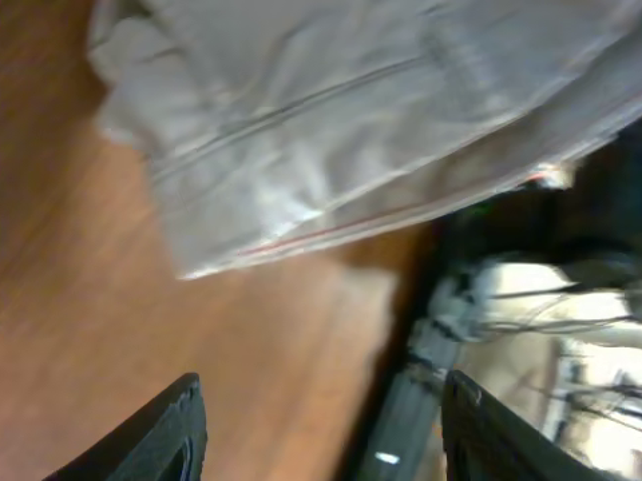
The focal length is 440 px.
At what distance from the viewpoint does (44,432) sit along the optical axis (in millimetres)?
205

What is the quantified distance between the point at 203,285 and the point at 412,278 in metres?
0.17

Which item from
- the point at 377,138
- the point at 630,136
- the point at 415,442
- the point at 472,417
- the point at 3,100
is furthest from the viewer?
the point at 415,442

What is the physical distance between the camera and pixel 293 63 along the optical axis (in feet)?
0.47

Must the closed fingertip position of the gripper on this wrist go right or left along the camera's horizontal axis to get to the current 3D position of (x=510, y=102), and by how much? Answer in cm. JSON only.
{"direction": "right", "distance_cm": 5.9}

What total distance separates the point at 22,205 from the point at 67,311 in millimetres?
54

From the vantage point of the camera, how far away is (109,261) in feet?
0.73

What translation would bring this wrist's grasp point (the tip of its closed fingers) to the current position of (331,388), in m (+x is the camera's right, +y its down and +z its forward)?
(0.007, 0.068, 0.205)

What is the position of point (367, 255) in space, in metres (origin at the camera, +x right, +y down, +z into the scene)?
(0.034, 0.011, 0.320)

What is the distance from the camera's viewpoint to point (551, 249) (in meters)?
0.33

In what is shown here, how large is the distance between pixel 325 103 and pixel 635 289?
0.26m

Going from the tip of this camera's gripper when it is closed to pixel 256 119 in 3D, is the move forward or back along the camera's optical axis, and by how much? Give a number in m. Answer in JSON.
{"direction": "forward", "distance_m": 0.051}

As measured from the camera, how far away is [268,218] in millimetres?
146

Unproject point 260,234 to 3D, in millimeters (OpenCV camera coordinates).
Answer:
(-20, -2, 146)

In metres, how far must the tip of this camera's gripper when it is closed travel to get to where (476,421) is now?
0.03

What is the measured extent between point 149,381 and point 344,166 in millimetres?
167

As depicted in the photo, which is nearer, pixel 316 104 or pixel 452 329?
pixel 316 104

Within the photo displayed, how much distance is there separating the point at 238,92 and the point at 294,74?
0.067 ft

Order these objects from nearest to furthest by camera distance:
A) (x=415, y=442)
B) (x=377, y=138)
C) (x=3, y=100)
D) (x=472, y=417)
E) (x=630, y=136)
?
1. (x=472, y=417)
2. (x=377, y=138)
3. (x=3, y=100)
4. (x=630, y=136)
5. (x=415, y=442)

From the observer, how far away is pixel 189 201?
151 millimetres

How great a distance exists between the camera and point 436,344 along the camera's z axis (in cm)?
35.2

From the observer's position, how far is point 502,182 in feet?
0.49

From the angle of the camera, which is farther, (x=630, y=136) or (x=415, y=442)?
(x=415, y=442)

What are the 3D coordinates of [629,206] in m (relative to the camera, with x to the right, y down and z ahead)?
(0.194, -0.021, 0.268)

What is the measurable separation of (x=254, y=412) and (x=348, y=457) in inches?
3.54

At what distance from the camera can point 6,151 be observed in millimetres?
197

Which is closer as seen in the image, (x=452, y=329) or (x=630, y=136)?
(x=630, y=136)
